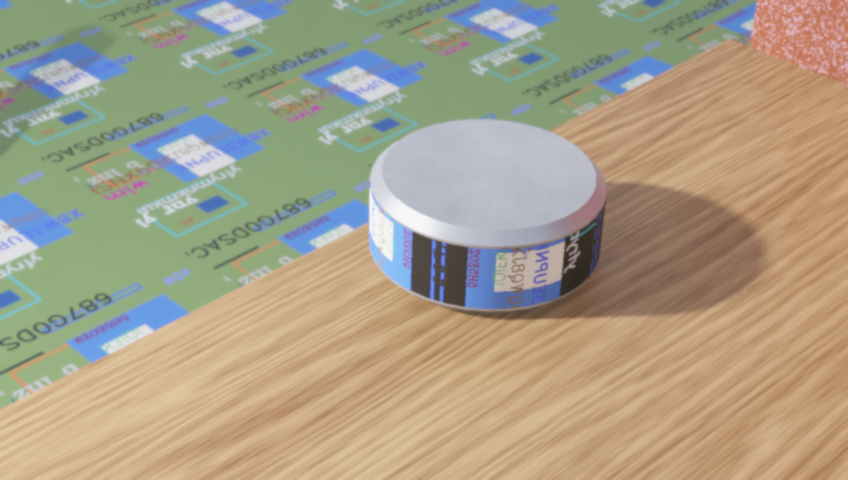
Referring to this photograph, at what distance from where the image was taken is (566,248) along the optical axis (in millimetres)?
514

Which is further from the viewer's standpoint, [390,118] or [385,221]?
[390,118]

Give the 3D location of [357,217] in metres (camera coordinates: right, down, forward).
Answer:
(-0.084, -0.029, 1.899)

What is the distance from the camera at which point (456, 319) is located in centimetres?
52.0

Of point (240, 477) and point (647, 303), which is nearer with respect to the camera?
point (240, 477)

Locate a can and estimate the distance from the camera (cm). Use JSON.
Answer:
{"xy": [486, 215], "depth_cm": 51.1}

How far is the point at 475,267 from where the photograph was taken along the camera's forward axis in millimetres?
508

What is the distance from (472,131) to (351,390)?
0.405ft

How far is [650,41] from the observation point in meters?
2.35

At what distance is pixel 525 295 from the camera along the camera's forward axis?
516 mm

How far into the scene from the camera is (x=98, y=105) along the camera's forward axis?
2124 mm

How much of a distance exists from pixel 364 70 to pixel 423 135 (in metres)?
1.70

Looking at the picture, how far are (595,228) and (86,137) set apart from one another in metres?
1.61

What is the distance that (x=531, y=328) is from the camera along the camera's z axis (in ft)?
1.70

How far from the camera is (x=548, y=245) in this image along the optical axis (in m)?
0.51

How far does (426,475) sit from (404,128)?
5.438ft

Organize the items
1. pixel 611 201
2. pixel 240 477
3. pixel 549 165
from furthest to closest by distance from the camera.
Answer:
pixel 611 201 → pixel 549 165 → pixel 240 477

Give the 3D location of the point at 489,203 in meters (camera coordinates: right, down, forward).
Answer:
(0.023, -0.013, 0.518)
